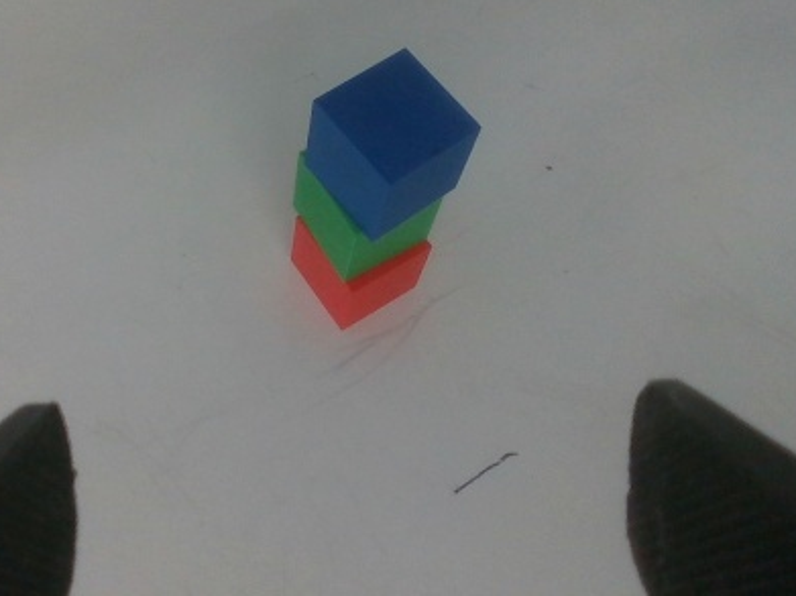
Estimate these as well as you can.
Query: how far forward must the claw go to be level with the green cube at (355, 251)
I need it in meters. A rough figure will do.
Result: 0.28
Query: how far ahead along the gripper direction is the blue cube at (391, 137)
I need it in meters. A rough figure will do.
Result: 0.26
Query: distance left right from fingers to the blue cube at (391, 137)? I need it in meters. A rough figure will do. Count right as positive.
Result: 0.02
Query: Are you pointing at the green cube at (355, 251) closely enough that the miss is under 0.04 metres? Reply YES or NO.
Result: NO
